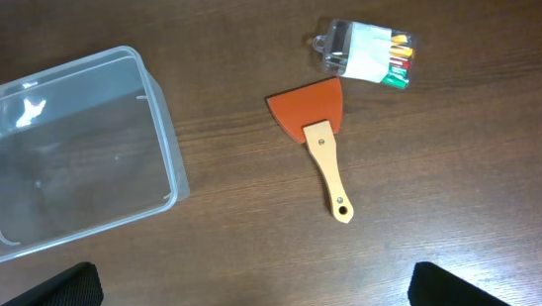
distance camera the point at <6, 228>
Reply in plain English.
It's about 418mm away.
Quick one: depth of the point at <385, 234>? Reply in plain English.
About 413mm from the camera.
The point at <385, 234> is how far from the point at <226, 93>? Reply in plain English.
It's about 276mm.
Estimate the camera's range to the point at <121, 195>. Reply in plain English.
About 422mm.
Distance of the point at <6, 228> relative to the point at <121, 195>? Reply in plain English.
approx 172mm
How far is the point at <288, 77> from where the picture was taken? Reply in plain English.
I'd estimate 439mm.
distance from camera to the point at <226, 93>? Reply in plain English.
That's 437mm.
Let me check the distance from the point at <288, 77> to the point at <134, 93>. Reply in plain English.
About 214mm, straight-line.
